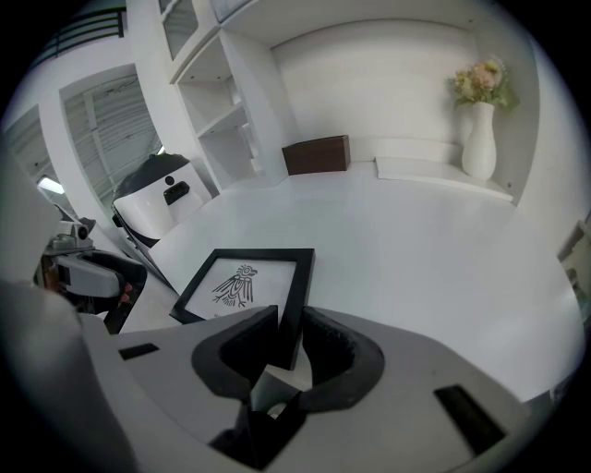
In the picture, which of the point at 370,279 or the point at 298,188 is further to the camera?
the point at 298,188

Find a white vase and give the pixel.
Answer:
[477, 138]

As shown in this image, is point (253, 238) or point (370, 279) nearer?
point (370, 279)

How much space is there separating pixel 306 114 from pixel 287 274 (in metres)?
0.575

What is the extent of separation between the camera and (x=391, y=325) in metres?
0.089

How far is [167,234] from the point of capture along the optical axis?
0.387 metres

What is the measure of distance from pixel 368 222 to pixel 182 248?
38.2 centimetres

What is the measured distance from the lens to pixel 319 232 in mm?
199

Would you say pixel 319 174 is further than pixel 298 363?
Yes

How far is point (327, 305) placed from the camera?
120mm

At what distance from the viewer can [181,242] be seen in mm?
300

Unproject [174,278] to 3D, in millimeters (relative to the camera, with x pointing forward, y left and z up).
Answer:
(199, 210, -71)

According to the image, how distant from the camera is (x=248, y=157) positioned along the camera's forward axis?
62.3 centimetres

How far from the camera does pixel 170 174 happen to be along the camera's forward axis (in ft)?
1.886

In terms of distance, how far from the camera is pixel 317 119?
1.363ft

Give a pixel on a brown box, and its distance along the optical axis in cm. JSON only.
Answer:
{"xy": [317, 153], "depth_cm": 38.1}

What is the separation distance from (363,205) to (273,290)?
7.94 inches

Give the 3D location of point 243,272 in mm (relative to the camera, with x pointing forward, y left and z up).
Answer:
(150, 55, -39)

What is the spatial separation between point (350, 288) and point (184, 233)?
426mm
